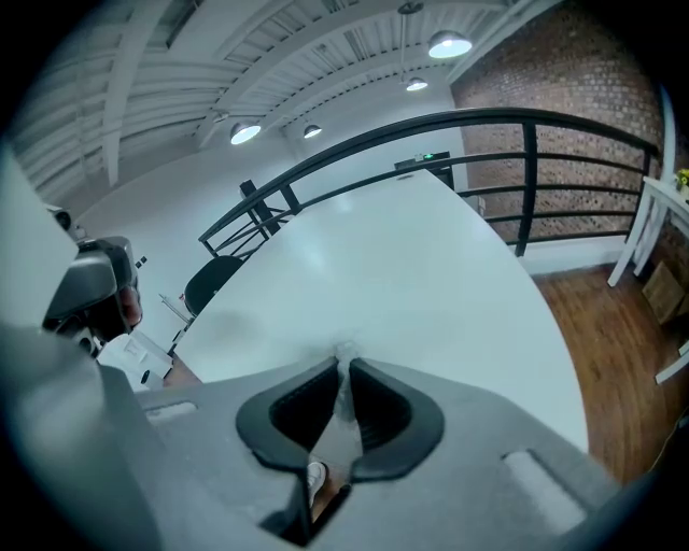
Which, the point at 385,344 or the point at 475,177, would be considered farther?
the point at 475,177

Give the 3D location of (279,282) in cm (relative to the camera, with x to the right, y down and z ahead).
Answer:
(-12.2, 1.1, 29.5)

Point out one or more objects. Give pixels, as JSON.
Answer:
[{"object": "tissue", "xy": [345, 371]}]

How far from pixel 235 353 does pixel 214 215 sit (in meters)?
3.912

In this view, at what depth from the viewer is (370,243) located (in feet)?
0.880

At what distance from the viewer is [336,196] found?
2.394ft

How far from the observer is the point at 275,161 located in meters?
4.232

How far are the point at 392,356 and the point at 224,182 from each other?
4490mm

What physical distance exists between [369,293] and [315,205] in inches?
28.42

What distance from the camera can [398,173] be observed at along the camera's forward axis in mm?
722

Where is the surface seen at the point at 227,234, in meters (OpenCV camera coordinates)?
(-2.602, -0.957, 3.125)

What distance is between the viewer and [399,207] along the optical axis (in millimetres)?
339

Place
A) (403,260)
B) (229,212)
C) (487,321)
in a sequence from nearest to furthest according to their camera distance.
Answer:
(487,321)
(403,260)
(229,212)

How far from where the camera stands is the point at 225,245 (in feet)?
5.081

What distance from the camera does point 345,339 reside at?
0.152 metres

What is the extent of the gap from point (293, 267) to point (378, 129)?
775mm

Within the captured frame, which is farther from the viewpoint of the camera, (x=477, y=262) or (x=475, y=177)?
(x=475, y=177)

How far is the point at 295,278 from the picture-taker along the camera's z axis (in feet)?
0.922
